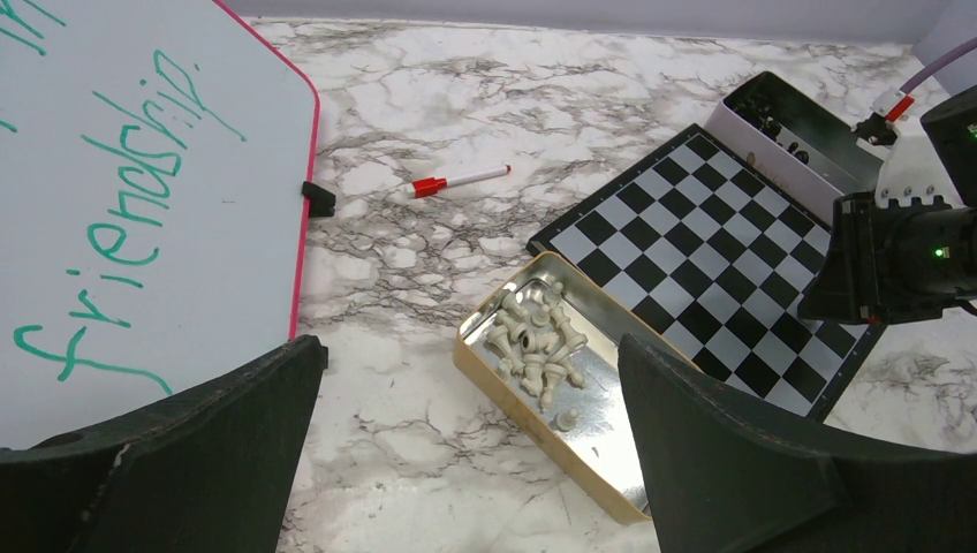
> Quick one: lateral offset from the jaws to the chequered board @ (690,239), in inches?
Right 8.0 inches.
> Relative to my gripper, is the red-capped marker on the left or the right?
Left.
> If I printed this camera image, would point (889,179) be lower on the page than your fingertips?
No.
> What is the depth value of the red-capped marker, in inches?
About 18.9 inches.
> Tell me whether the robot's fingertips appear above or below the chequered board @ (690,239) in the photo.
Below.
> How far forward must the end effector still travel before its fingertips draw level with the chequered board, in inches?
About 10.4 inches.
